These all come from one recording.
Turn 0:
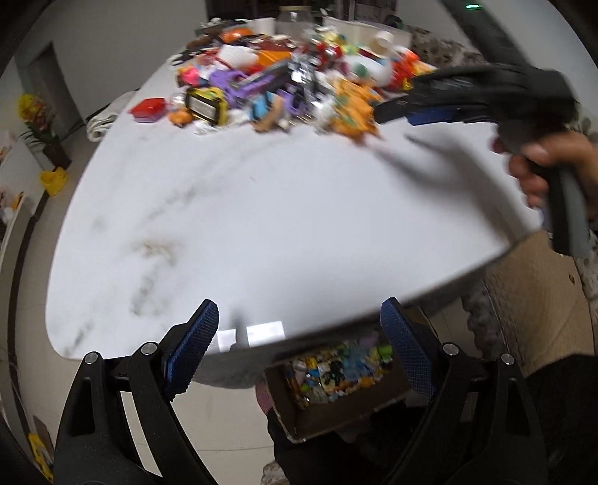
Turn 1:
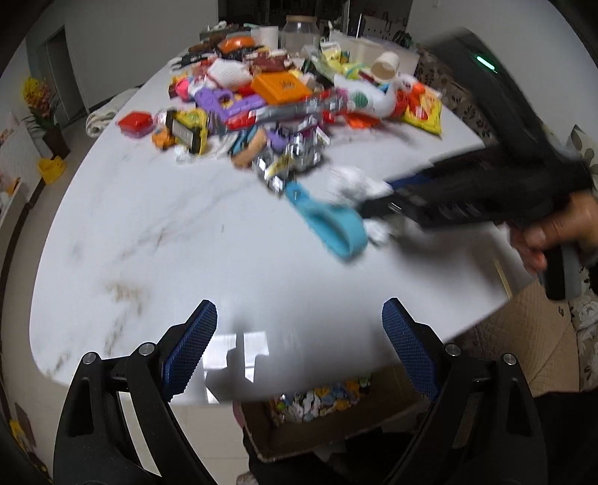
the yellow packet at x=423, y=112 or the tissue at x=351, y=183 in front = tissue
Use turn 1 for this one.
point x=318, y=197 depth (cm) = 21.1
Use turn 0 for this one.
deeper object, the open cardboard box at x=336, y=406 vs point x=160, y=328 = open cardboard box at x=336, y=406
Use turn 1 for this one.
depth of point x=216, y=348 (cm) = 13.5
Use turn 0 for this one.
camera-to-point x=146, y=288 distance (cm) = 14.5
